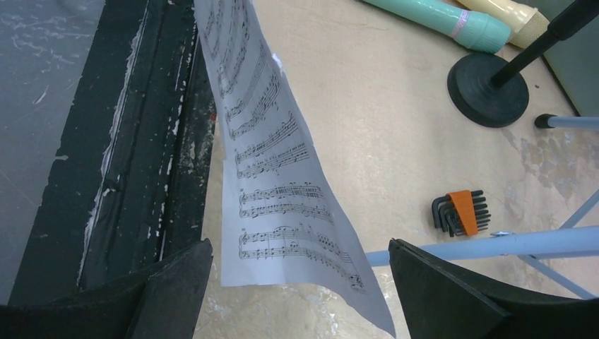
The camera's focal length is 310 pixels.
(1) Left or right of the gripper: the round-base mic holder near column 491, row 105?
Solution: Right.
(2) How far from the camera would you say the round-base mic holder near column 491, row 105 is?
Solution: About 38.8cm.
